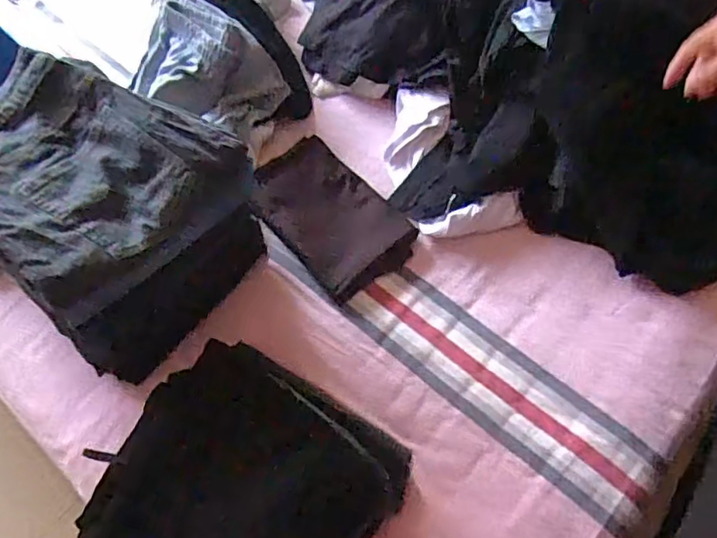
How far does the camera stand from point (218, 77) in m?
0.97

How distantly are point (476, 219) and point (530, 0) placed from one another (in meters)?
0.35

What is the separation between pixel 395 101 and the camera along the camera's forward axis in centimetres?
104.5

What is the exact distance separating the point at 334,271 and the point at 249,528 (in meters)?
0.38

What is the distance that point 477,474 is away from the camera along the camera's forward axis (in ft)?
2.55

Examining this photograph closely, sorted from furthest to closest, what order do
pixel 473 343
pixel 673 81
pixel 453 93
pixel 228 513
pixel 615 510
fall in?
pixel 453 93 > pixel 473 343 > pixel 615 510 > pixel 228 513 > pixel 673 81

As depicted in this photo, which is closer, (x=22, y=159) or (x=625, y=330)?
(x=22, y=159)

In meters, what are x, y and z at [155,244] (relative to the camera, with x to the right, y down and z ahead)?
(-0.237, -0.029, 0.687)

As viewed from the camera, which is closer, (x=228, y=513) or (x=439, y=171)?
(x=228, y=513)

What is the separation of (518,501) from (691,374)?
12.02 inches

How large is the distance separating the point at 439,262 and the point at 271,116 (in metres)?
0.39

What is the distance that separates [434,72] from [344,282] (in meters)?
0.39

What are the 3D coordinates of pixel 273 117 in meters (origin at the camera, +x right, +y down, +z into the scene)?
(-0.148, -0.263, 1.024)

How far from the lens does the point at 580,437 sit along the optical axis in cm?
79.2

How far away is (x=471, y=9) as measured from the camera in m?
1.04

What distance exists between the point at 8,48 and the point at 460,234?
2.510ft

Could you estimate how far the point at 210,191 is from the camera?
28.61 inches

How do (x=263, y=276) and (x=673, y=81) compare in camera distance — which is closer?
(x=673, y=81)

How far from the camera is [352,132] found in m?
1.04

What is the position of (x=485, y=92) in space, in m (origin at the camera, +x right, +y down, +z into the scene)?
(0.208, -0.289, 0.977)

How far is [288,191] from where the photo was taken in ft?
3.17

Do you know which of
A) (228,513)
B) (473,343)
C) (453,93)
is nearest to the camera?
(228,513)

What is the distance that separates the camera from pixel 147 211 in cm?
68.9
